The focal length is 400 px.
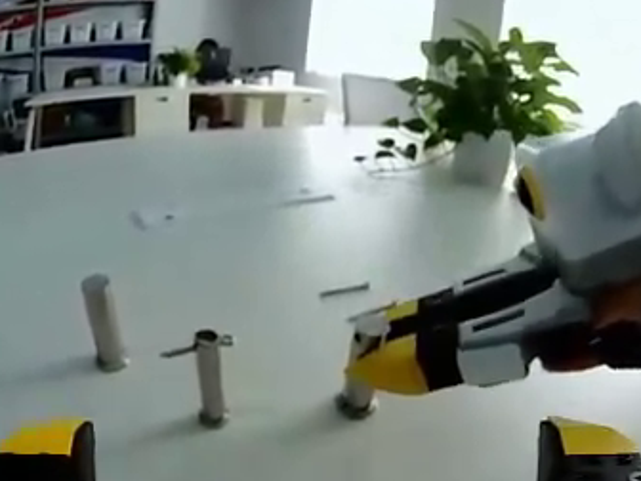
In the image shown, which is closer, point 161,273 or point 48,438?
point 48,438

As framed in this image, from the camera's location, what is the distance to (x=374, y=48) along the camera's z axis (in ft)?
11.286

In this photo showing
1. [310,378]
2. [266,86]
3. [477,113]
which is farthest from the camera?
[266,86]

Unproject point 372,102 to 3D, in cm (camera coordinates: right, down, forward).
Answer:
(23.7, -61.9, 173.4)

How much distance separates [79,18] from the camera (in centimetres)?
379.7

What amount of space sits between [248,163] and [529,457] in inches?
27.53

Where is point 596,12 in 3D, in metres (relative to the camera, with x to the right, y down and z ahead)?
(1.718, -1.419, 1.781)

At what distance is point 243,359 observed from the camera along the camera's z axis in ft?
0.905

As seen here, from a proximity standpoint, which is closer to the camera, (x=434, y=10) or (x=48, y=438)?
(x=48, y=438)

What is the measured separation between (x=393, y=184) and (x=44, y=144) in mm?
4636

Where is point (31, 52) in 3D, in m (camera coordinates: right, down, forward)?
(-3.418, -2.283, 3.540)

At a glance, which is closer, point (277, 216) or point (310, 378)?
point (310, 378)

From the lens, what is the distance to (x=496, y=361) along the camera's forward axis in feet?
0.558

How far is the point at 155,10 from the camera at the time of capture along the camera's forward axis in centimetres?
425.5

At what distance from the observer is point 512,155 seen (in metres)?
0.820

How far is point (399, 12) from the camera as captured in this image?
122.70 inches

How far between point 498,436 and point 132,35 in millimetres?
5424

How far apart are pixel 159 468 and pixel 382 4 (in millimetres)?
3881

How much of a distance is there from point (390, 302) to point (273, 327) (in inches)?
4.54

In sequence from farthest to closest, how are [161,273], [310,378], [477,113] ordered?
1. [477,113]
2. [161,273]
3. [310,378]

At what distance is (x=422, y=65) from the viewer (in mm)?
3048

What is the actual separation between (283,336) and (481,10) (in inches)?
113.73

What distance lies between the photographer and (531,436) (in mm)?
224
